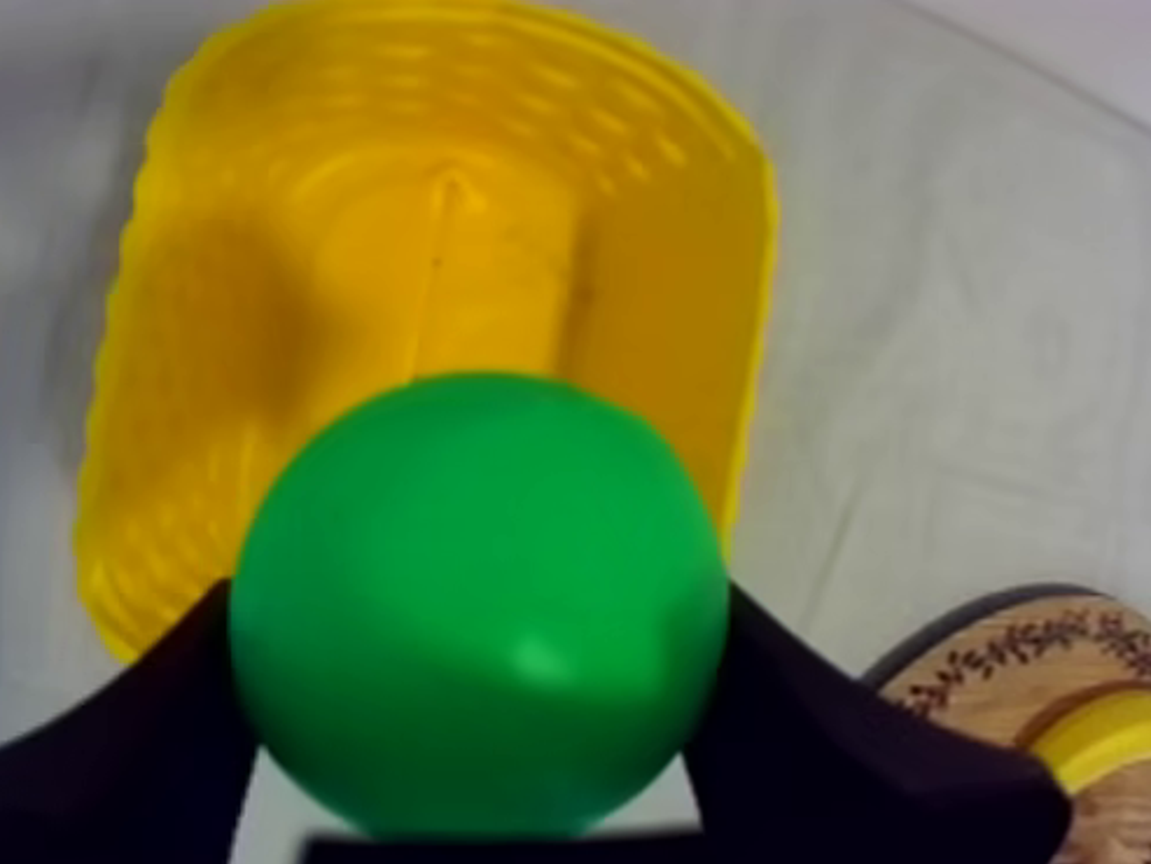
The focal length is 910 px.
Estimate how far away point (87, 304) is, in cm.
35.3
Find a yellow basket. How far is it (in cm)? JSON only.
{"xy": [451, 192], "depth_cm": 35.2}
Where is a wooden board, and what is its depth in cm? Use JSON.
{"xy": [1014, 662], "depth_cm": 37.5}
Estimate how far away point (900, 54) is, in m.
0.38
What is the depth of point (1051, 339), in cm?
38.5
